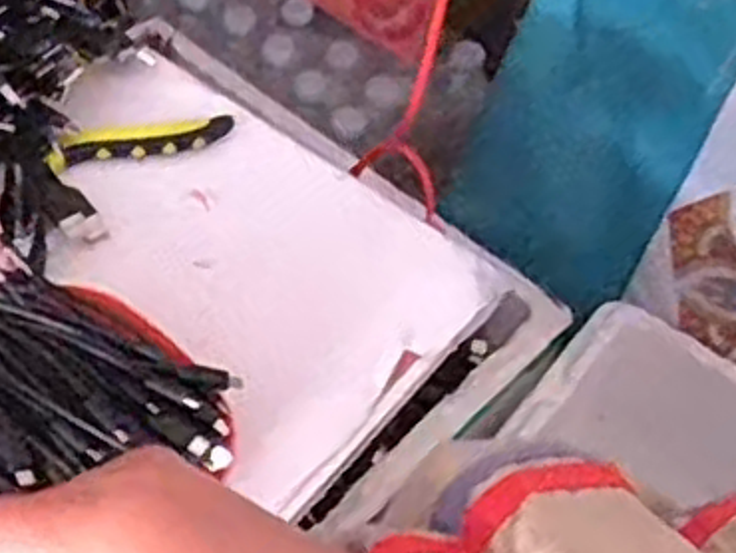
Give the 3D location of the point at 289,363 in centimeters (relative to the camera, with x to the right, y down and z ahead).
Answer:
(-3.8, 4.1, 55.1)

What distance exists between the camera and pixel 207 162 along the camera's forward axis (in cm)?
61.4

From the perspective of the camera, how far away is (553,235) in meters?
1.018

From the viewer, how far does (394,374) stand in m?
0.550

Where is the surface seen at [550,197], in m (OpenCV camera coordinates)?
(0.150, -0.067, 0.999)

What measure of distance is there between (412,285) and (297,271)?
0.059m

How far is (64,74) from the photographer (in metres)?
0.590

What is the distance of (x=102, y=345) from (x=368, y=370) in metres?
0.137

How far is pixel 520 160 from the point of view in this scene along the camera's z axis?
0.995 m

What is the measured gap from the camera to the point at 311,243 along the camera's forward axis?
1.961 feet

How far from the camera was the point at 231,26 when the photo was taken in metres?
1.158

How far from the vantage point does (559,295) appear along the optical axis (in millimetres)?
1046

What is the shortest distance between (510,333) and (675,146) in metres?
0.203

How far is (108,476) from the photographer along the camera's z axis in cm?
23.6

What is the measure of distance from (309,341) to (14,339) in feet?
0.497

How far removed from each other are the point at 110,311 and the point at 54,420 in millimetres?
65

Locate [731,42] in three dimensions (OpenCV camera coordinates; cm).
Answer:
(24.2, -15.9, 81.9)

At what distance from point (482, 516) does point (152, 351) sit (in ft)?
0.748
